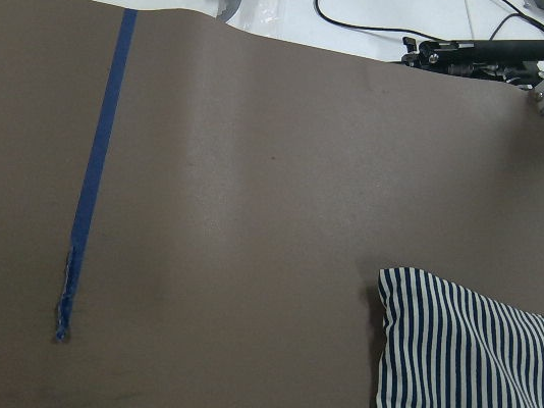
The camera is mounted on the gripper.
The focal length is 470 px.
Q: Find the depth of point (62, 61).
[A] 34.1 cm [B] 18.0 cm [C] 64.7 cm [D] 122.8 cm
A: [A] 34.1 cm
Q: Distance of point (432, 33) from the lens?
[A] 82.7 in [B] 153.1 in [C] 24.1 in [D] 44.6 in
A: [C] 24.1 in
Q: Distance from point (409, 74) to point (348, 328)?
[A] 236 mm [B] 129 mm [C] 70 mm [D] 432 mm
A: [A] 236 mm
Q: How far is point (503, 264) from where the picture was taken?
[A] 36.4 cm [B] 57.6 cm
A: [A] 36.4 cm
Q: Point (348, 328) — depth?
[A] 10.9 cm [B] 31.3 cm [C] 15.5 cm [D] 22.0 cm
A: [B] 31.3 cm
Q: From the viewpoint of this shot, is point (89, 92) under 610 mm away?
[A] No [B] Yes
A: [B] Yes
